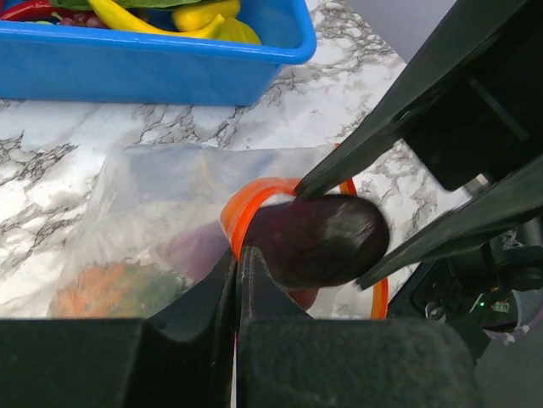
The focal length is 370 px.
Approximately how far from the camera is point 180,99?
459 mm

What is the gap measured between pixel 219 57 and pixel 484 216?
32.7 cm

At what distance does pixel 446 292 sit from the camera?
48.1 cm

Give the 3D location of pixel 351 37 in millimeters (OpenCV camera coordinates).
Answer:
(141, -292, 653)

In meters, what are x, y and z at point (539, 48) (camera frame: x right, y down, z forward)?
(0.100, -0.058, 0.140)

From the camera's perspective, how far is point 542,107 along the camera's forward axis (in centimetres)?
14.7

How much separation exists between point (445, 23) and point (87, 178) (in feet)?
1.219

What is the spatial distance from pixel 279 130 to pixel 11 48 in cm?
31.4

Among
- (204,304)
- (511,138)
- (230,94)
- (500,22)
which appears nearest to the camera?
(204,304)

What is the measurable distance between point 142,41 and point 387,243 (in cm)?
30.1

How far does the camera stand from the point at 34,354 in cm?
3.1

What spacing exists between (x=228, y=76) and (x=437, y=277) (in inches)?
14.49

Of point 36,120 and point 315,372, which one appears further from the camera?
point 36,120

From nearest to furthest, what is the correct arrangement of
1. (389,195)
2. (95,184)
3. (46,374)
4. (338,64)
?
(46,374), (95,184), (389,195), (338,64)

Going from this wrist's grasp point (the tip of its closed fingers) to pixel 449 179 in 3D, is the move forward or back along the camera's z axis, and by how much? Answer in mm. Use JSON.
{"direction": "forward", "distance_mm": 42}

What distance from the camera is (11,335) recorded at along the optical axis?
32 millimetres

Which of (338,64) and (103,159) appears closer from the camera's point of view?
(103,159)

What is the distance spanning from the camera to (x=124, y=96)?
432 mm

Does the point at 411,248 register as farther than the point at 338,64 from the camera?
No

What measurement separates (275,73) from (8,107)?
0.305 m

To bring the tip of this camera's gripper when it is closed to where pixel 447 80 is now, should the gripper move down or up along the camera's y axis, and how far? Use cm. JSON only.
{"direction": "up", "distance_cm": 7.1}

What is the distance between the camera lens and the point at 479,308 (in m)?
0.494

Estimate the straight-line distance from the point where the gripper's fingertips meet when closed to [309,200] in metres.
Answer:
0.039

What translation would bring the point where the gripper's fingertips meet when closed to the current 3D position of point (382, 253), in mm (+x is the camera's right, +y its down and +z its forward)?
(58, 0, 5)

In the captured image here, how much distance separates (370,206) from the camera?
0.155 meters

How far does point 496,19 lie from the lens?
0.134m

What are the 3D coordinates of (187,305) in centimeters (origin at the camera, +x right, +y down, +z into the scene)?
(-2.0, 2.4, 8.6)
